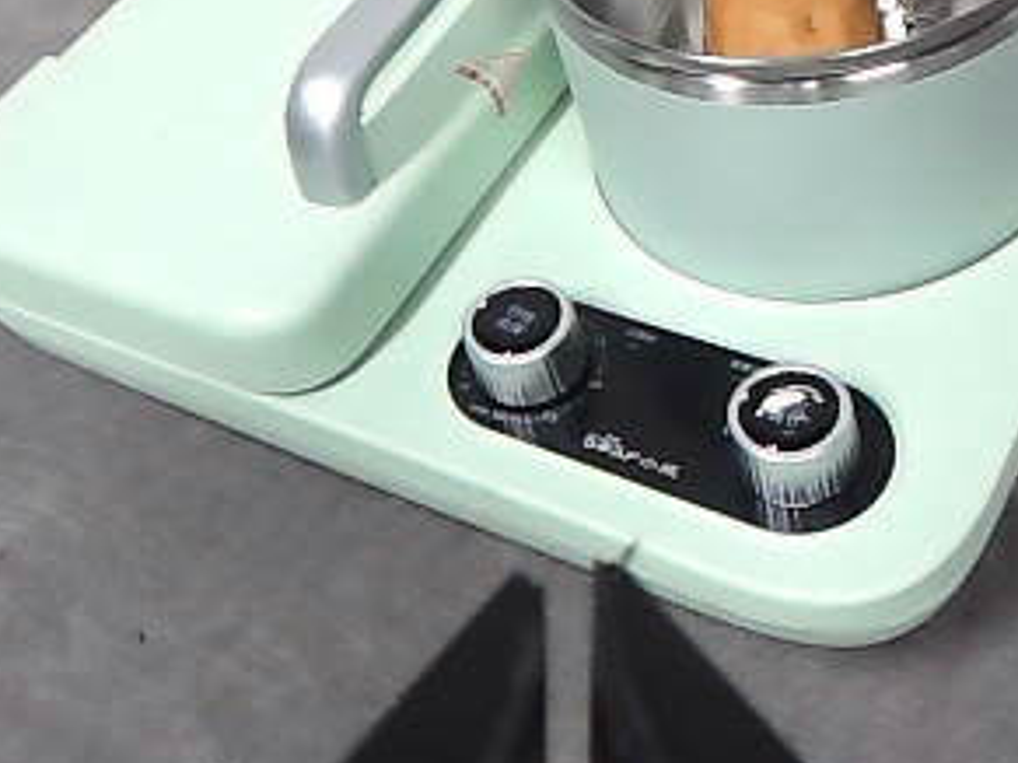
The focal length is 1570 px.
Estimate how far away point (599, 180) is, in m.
0.495
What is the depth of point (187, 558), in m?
0.511
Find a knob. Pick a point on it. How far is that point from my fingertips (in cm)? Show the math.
Where the fingertips would meet: pixel (572, 626), depth ≈ 12.3 cm
Knob: pixel (792, 425), depth ≈ 40.7 cm
Forward = object depth - fingertip depth = 40.7 - 12.3 = 28.4 cm
Right of the fingertips ≈ 5.9 cm
Down from the fingertips ≈ 1.7 cm
Total distance = √(forward² + right² + down²) = √(28.4² + 5.9² + 1.7²) = 29.1 cm
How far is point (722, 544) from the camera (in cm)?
40.9
